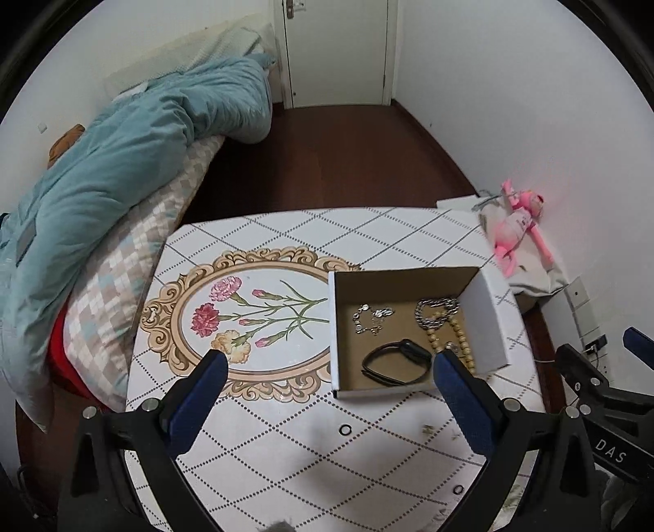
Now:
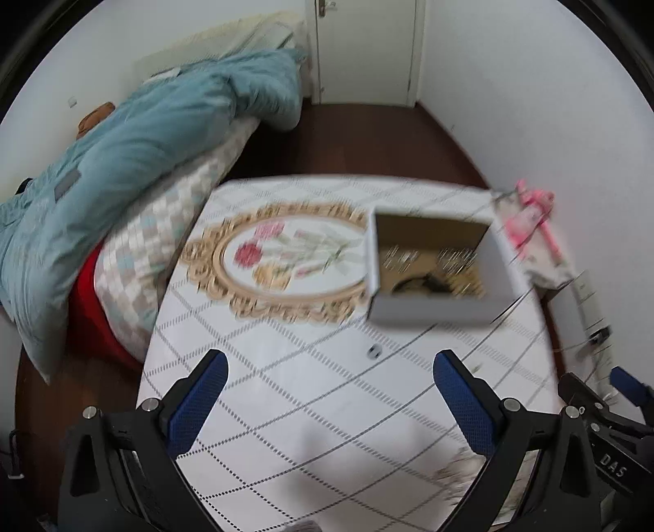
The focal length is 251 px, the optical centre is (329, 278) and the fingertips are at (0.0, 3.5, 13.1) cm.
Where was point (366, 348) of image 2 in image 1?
[336, 426]
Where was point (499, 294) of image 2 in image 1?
[486, 352]
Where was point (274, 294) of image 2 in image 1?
[235, 368]
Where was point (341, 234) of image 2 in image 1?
[305, 288]
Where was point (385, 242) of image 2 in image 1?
[351, 303]
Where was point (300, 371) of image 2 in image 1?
[270, 451]
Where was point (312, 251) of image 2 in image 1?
[273, 313]
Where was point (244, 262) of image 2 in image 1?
[202, 329]
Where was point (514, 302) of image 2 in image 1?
[505, 366]
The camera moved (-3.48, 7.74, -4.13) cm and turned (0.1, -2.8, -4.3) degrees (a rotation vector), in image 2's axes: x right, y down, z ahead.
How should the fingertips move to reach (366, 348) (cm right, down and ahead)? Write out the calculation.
Same point in image 1: (336, 426)
Lens distortion: too large to triangulate
Estimated depth ≈ 27.3 cm
Right of the camera ≈ 4.1 cm
Down from the camera ≈ 8.0 cm
Offset = (right, down, depth) - fingertips = (4.1, 8.0, 27.3) - (0.0, 3.5, 13.1) = (4.1, 4.5, 14.2) cm
Between the fingers? no
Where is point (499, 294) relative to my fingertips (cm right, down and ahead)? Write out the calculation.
Same point in image 1: (486, 352)
Lens distortion: too large to triangulate
Estimated depth ≈ 26.4 cm
Right of the camera ≈ 21.5 cm
Down from the camera ≈ 2.1 cm
Offset = (right, down, depth) - fingertips = (21.5, 2.1, 26.4) - (0.0, 3.5, 13.1) = (21.5, -1.4, 13.3) cm
Between the fingers? no
